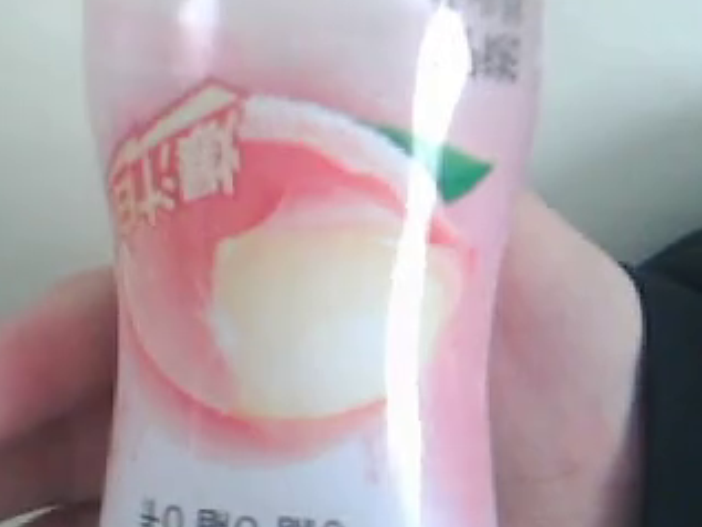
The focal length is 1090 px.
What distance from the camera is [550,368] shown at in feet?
0.58

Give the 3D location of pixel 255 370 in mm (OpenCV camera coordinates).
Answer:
(-11, 12, 120)

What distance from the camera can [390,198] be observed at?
0.12 metres

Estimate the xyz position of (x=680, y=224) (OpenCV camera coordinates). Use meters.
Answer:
(0.094, -0.011, 0.323)

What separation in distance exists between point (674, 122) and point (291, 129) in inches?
8.73

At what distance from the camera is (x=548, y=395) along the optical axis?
0.586ft

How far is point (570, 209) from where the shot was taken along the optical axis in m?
0.31

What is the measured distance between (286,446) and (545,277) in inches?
2.64

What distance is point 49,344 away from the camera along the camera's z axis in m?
0.17

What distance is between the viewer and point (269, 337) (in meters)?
0.12

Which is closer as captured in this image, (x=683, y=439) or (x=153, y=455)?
(x=153, y=455)

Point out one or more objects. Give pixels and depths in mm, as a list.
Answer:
- palm (1,419): 158 mm

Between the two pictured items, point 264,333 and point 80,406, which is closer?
point 264,333

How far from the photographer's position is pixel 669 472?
7.34 inches

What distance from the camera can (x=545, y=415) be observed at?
0.589 ft

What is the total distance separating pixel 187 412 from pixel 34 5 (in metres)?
0.17

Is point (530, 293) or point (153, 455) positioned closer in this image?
point (153, 455)
